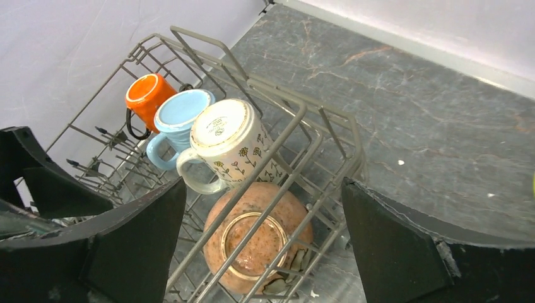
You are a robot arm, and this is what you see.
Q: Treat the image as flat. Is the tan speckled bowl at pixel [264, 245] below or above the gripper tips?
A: The tan speckled bowl at pixel [264, 245] appears below the gripper tips in the image.
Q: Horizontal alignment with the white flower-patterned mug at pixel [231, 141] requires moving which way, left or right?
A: From what I can see, left.
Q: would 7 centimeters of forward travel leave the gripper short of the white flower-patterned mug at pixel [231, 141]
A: yes
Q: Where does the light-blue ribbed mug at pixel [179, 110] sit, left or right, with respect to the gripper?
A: Left, judging by the image.
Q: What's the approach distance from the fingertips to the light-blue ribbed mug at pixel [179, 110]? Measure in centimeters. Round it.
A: 23 centimeters along the approach axis.
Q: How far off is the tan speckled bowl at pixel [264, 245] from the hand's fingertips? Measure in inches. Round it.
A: Close to 5 inches.
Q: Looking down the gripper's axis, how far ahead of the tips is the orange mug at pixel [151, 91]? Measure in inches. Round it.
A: Looks like 12 inches.
